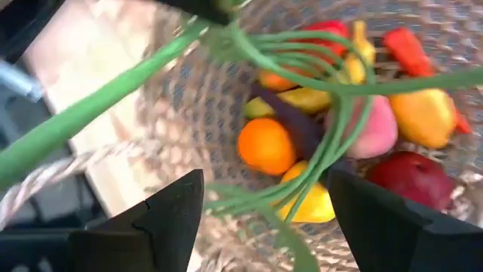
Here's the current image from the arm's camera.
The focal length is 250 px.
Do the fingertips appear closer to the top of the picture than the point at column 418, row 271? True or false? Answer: true
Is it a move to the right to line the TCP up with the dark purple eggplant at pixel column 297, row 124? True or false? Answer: true
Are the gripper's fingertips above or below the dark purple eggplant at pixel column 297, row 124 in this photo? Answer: below
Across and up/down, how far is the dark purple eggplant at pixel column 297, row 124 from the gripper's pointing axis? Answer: right 48 mm; down 31 mm
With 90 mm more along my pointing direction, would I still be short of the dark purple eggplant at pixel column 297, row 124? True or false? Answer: true
